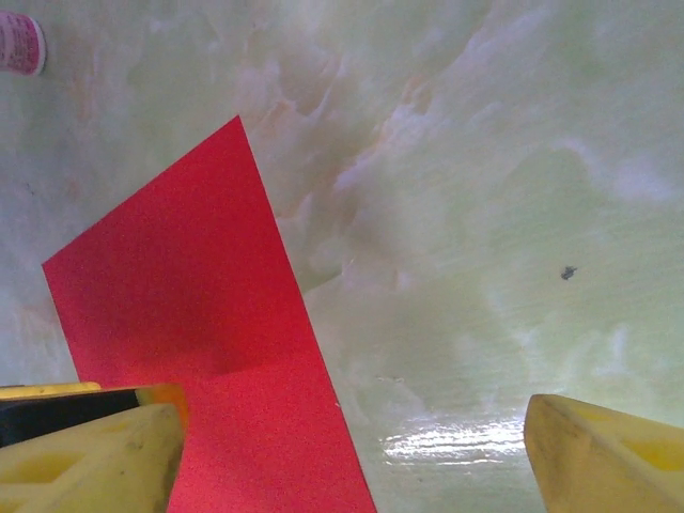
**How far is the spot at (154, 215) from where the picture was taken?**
About 18.9 cm from the camera.

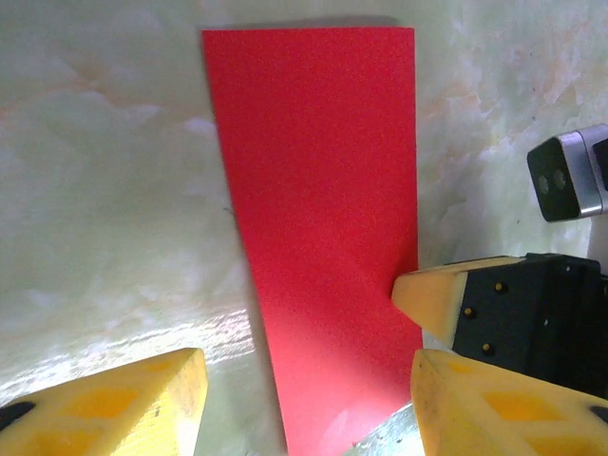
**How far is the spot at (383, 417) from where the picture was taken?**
About 21.1 cm from the camera.

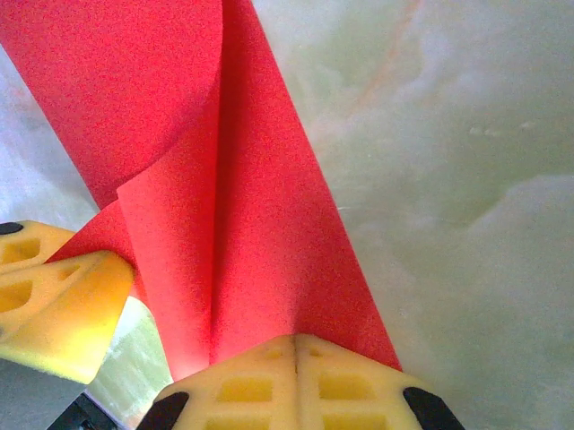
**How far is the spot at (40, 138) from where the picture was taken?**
About 15.0 cm from the camera.

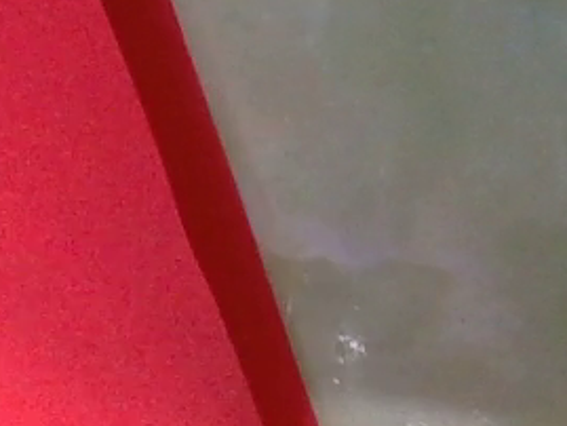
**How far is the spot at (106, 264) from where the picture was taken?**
About 11.7 cm from the camera.

